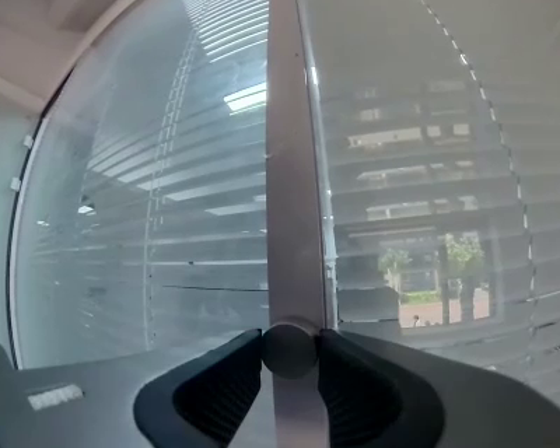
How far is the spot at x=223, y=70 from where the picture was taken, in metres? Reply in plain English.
0.216 metres or so.
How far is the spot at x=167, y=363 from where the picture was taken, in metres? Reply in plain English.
0.182 metres or so.
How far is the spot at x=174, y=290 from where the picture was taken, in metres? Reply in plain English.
0.192 metres or so.
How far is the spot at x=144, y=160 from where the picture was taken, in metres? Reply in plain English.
0.237 metres or so.
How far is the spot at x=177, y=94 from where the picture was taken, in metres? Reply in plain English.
0.236 metres or so.
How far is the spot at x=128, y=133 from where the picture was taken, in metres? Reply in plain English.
0.261 metres or so.
